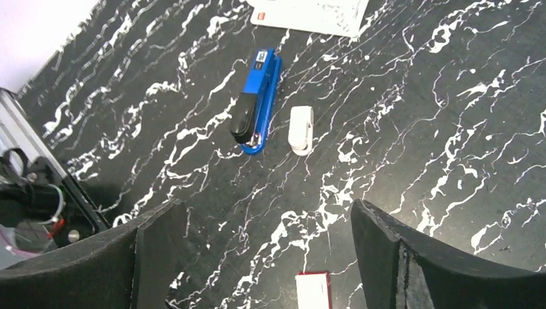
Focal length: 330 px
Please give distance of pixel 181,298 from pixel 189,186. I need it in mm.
157
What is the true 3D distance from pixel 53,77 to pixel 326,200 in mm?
575
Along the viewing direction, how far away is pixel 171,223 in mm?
136
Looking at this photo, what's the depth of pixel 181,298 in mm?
449
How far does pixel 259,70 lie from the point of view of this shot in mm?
456
